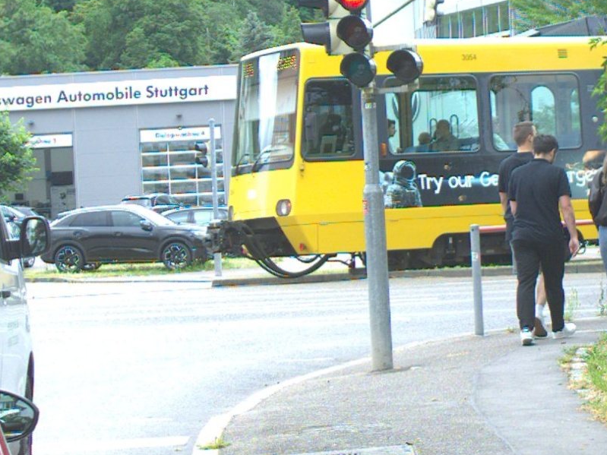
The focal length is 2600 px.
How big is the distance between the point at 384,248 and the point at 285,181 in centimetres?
171

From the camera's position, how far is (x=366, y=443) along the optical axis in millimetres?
14280

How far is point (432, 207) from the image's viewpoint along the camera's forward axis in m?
37.2

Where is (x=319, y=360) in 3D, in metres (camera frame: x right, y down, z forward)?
(0.14, 1.14, 22.44)

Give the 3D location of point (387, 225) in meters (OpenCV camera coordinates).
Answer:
(1.19, -0.02, 36.85)

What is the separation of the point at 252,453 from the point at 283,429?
1.12m

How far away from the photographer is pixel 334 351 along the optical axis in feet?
76.3

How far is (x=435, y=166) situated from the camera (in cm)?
3728

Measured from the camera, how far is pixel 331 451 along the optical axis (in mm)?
13999

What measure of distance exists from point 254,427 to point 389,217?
2091 cm

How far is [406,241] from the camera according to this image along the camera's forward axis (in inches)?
1460

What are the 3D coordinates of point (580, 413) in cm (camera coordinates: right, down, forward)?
(162, 108, 1527)

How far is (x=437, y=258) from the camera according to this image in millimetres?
37548

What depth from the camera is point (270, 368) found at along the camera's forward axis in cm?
2168

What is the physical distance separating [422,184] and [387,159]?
0.62 m

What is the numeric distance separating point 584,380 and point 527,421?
7.89 feet

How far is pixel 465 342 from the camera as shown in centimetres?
2335
